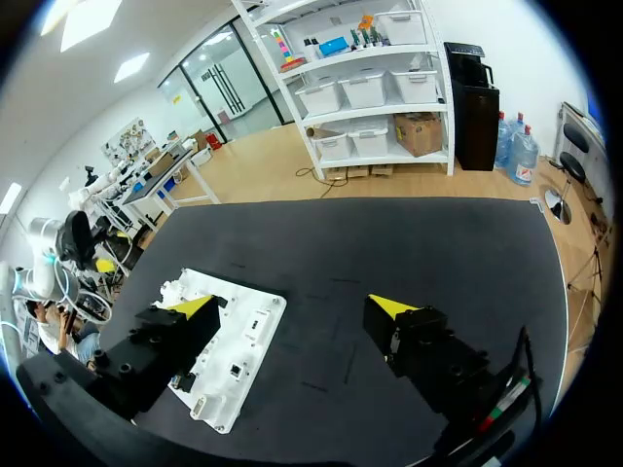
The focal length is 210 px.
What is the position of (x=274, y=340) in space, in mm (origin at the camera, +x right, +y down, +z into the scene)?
(-37, 163, 267)

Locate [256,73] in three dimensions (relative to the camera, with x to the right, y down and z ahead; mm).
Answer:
(-656, -2298, 2375)

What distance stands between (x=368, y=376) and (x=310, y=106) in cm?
151.8

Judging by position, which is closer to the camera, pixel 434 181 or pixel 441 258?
pixel 441 258

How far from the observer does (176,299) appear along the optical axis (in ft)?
1.217

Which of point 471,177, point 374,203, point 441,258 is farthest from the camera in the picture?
point 471,177

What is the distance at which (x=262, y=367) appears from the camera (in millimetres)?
242

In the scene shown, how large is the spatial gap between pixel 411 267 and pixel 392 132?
146.9 centimetres

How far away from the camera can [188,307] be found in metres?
0.082

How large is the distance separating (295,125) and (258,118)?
69.1 centimetres

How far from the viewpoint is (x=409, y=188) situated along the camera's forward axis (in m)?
1.271

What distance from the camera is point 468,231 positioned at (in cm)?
24.8

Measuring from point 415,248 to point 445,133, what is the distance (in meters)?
1.353

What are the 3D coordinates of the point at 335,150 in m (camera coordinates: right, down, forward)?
(0.269, -0.605, 1.511)

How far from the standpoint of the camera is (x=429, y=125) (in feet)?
3.419

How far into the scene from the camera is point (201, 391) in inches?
8.91

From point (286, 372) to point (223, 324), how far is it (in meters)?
0.141

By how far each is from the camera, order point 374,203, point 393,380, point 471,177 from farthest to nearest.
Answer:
1. point 471,177
2. point 374,203
3. point 393,380

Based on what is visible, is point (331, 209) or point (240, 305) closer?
point (240, 305)

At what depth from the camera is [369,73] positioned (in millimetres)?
1015

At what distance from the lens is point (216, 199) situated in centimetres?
196.4

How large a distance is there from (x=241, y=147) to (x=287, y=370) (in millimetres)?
3417
